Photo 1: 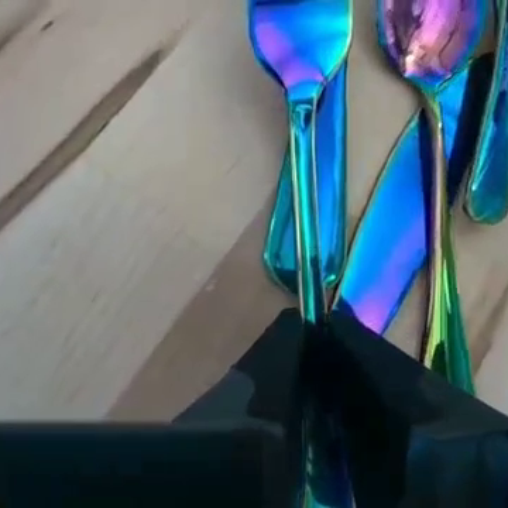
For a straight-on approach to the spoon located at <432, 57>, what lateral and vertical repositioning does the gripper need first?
Right 1.2 inches / up 2.4 inches.

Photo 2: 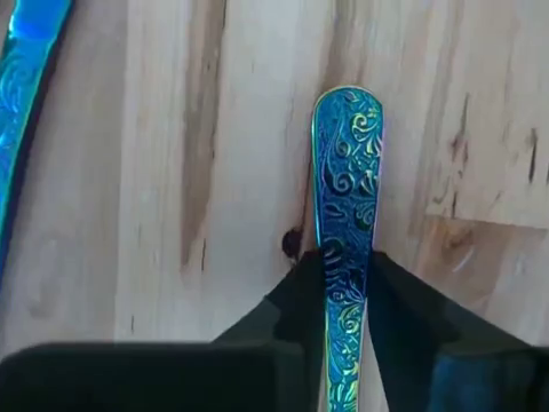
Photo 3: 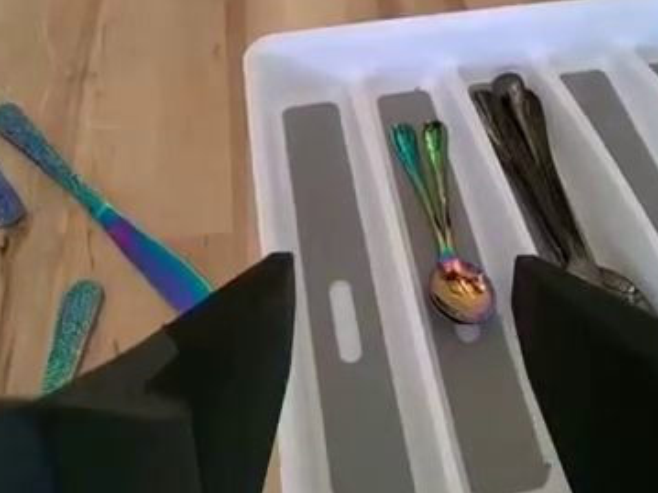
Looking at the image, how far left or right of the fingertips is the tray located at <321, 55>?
Left 1.2 inches.

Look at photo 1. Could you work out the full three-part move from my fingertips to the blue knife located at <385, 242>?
Right 0.6 inches / up 0.7 inches / forward 0.4 inches.

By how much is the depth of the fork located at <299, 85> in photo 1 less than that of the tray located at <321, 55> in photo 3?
9.9 inches.

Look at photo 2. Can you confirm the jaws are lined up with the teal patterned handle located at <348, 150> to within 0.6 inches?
No.

